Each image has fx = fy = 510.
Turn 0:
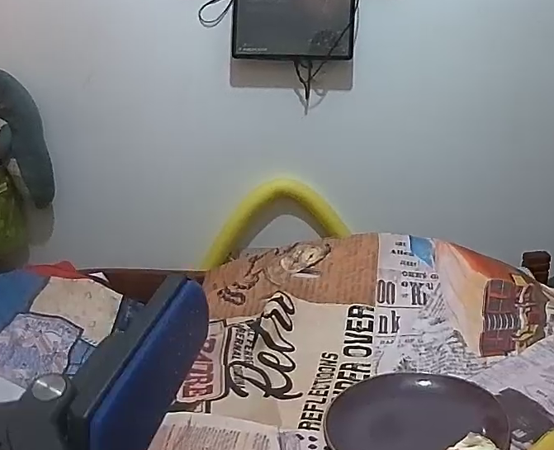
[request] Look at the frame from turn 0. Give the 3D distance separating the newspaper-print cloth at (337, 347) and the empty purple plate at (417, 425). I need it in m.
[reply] roughly 0.23m
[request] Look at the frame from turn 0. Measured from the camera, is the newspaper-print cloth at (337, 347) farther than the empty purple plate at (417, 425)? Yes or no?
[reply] yes
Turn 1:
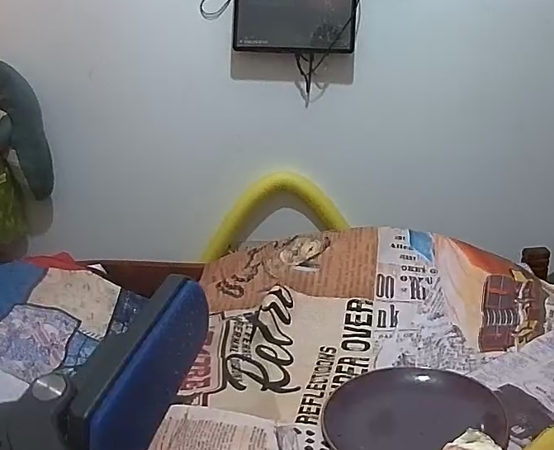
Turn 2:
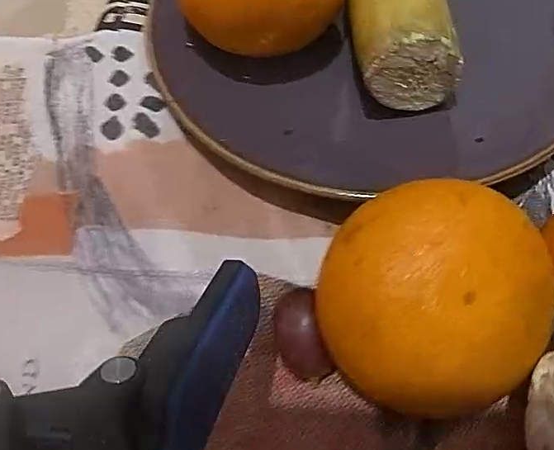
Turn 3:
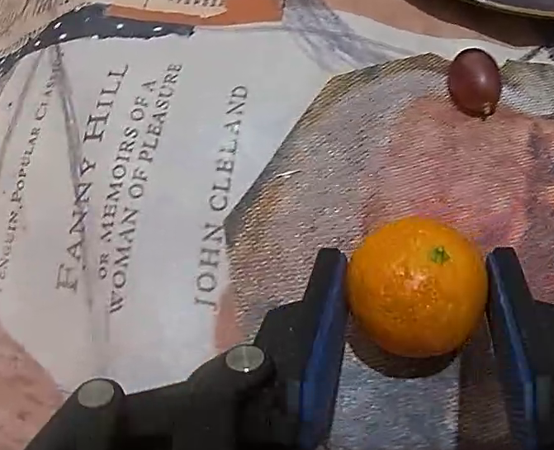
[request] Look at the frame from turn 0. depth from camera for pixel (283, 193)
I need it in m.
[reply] roughly 1.74m
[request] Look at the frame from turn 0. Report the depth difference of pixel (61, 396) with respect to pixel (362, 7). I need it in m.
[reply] roughly -1.48m
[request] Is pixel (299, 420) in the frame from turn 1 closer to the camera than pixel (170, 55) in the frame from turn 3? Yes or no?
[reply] no
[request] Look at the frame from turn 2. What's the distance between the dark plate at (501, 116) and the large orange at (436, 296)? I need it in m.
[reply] roughly 0.09m
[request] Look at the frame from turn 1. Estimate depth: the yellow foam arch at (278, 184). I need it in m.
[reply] roughly 1.72m
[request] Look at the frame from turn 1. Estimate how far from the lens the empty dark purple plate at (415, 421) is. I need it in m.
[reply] roughly 0.51m
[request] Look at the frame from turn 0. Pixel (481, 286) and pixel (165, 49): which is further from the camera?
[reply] pixel (165, 49)
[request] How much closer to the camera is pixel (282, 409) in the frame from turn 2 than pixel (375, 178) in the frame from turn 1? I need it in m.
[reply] 1.61m
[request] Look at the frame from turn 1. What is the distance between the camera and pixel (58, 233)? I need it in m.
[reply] roughly 1.86m
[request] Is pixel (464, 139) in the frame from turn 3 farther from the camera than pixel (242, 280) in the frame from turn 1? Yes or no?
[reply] no
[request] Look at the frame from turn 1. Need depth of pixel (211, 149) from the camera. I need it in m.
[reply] roughly 1.73m
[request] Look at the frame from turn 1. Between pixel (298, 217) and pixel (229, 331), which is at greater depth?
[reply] pixel (298, 217)
